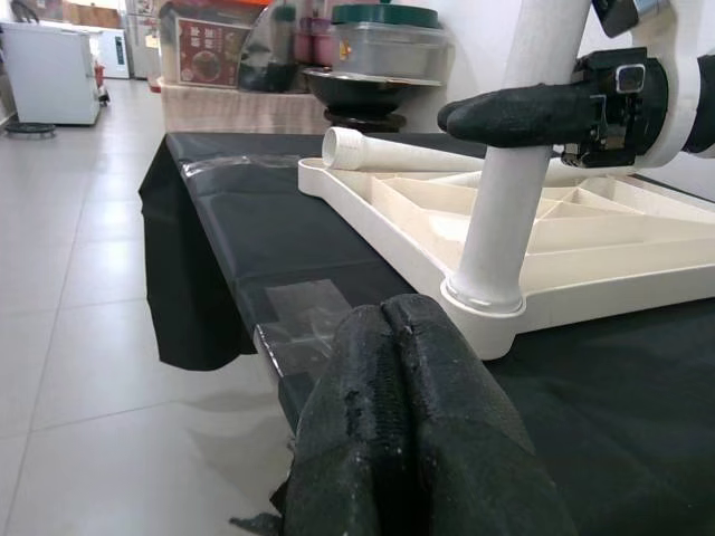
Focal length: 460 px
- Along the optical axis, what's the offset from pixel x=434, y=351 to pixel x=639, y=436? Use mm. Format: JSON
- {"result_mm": 181}
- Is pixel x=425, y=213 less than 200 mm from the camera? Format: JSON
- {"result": false}
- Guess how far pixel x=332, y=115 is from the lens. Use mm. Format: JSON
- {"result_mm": 1335}
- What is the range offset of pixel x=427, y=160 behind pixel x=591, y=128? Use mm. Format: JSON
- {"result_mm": 343}
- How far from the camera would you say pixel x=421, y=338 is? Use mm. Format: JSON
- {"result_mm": 75}
